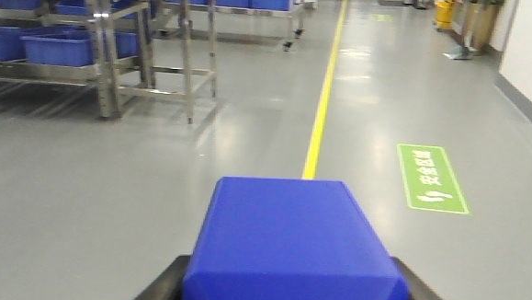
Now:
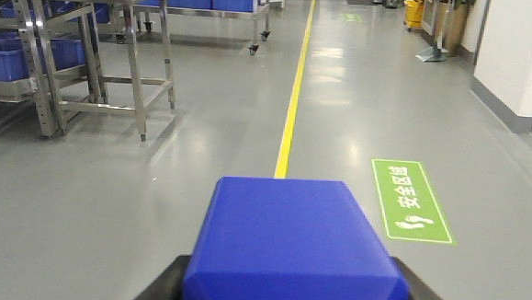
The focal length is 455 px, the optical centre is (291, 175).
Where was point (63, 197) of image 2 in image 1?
[125, 167]
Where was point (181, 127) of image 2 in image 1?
[223, 113]
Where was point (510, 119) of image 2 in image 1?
[531, 111]
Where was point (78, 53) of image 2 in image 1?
[132, 45]
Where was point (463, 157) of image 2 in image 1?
[484, 145]
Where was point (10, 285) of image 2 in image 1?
[87, 232]
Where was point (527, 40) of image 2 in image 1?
out of view
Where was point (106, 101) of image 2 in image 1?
[155, 89]
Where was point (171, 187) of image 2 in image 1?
[216, 161]
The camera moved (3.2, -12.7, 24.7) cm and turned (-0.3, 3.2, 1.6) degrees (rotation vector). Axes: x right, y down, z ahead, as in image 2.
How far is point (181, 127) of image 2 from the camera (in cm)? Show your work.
Same point in image 1: (223, 113)
Lens distortion: small
With the camera's turn undone = (223, 113) rotated by (0.3, -3.2, -1.6) degrees = (195, 112)
Disparity in y = 112 - 127 = -15 px
Pixels from centre = 112 - 175 = -63 px
Depth = (focal length * move down - pixels from centre * move ahead) / disparity = (455 * (-12.7) - (-63) * 24.7) / (-15) = (-5778.5 - (-1556.1)) / (-15) = -4222.4 / (-15) = 281.5 cm
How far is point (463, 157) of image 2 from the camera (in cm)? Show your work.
Same point in image 1: (484, 145)
Lens distortion: small
With the camera's turn undone = (484, 145) rotated by (0.3, -3.2, -1.6) degrees = (454, 138)
Disparity in y = 138 - 157 = -19 px
Pixels from centre = 138 - 175 = -37 px
Depth = (focal length * move down - pixels from centre * move ahead) / disparity = (455 * (-12.7) - (-37) * 24.7) / (-19) = (-5778.5 - (-913.9)) / (-19) = -4864.6 / (-19) = 256.0 cm
